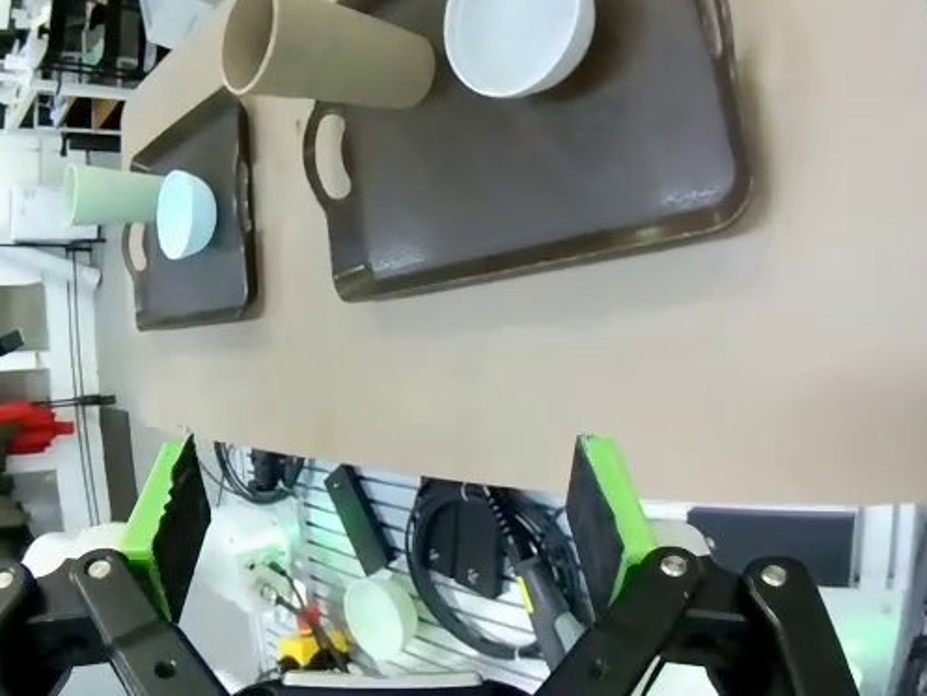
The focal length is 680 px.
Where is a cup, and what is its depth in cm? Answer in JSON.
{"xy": [295, 43], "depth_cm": 44.8}
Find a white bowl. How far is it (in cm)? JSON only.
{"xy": [519, 25], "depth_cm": 46.9}
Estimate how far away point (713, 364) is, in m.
0.374
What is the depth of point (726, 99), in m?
0.359
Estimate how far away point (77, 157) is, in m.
3.890
